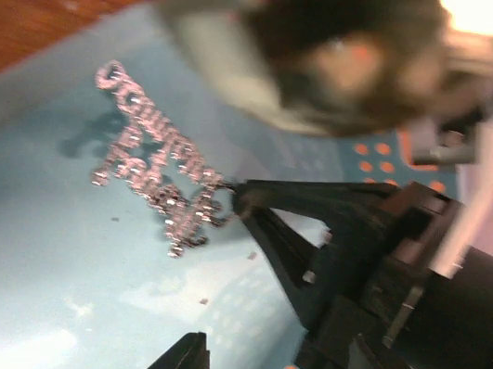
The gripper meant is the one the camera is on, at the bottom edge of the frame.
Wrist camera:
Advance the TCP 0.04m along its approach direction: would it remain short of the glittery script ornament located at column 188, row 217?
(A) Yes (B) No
(A) Yes

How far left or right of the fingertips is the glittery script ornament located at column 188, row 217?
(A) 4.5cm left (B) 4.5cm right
(A) 4.5cm left

